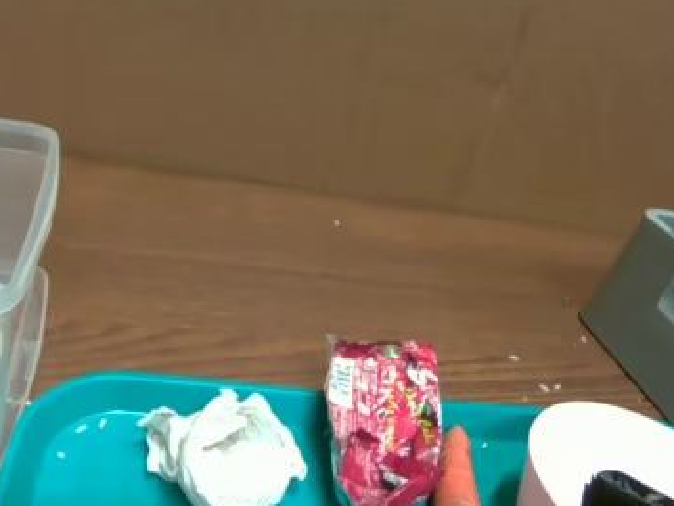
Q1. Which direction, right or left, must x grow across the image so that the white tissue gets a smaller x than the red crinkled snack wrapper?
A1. right

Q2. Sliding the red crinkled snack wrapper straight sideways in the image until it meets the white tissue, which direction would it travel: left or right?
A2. left

